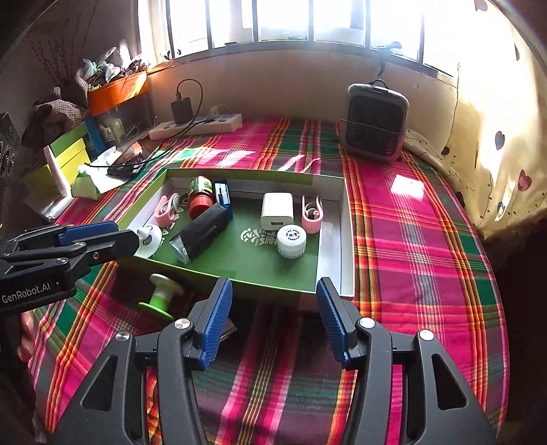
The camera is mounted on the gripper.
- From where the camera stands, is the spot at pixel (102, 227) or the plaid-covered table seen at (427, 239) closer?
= spot at pixel (102, 227)
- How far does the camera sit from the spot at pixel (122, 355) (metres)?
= 0.051
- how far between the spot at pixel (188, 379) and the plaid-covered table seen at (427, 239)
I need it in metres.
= 0.266
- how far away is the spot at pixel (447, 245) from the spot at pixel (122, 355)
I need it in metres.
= 0.310
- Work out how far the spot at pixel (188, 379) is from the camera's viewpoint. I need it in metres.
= 0.050
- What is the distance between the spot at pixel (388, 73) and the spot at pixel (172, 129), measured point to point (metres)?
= 0.551
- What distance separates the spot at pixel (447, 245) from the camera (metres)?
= 0.195
